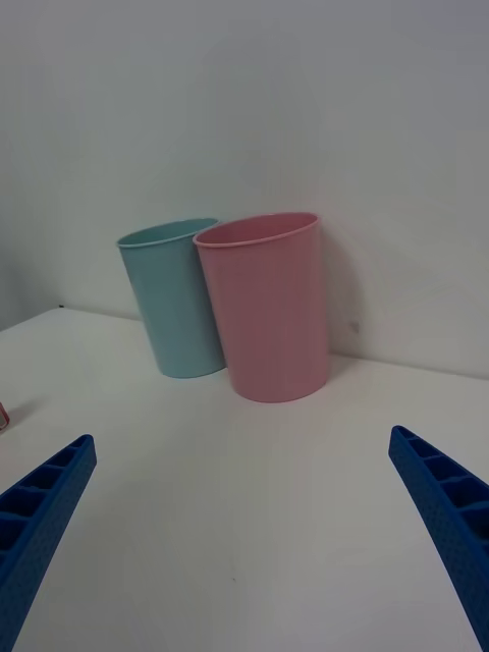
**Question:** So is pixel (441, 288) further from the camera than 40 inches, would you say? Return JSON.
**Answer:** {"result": false}

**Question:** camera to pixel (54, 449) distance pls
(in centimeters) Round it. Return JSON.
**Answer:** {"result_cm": 53}

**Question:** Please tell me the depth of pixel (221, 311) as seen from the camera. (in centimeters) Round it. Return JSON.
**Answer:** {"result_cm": 51}

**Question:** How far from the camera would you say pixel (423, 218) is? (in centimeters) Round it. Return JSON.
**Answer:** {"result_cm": 47}

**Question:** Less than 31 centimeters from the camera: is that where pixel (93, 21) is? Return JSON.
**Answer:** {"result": false}

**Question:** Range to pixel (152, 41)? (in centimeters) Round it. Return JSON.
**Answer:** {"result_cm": 58}

